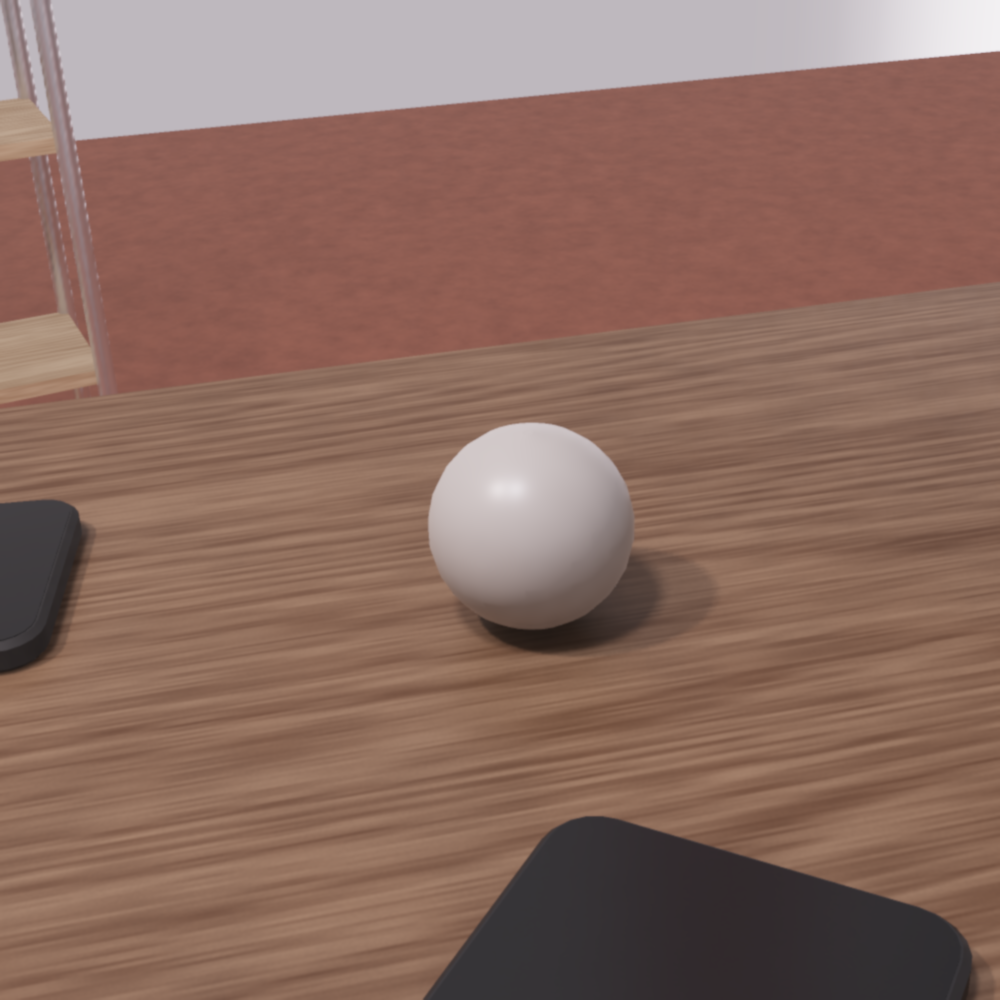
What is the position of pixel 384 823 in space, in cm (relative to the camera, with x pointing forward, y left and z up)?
(30.0, 2.2, -6.3)

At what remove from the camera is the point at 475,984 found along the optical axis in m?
0.251

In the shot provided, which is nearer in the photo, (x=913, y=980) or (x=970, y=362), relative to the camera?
(x=913, y=980)

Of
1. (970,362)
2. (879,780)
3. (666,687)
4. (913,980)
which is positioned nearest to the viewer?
(913,980)

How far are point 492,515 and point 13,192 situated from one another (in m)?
4.084

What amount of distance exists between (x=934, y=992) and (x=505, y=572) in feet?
0.421

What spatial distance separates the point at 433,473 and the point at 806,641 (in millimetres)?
128

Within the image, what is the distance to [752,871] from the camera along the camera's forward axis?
27.2 cm

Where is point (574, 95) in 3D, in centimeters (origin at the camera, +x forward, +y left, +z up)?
(482.5, -23.2, 125.8)

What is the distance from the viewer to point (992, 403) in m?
0.460

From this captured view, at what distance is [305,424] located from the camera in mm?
468

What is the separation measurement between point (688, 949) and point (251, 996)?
0.074 meters

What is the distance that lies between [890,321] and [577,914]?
31.2 cm

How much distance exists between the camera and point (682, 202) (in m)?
3.782

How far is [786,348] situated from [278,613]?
21.2cm

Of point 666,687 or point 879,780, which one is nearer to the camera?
point 879,780

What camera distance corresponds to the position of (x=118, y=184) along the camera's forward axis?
163.20 inches

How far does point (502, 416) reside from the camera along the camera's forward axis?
0.467m

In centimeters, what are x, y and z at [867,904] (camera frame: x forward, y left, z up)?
(26.3, -6.2, -6.9)

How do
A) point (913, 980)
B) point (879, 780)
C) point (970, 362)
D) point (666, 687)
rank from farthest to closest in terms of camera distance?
point (970, 362) → point (666, 687) → point (879, 780) → point (913, 980)

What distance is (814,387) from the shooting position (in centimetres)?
47.6

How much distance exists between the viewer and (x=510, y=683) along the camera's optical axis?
13.42 inches

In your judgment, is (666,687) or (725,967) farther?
(666,687)
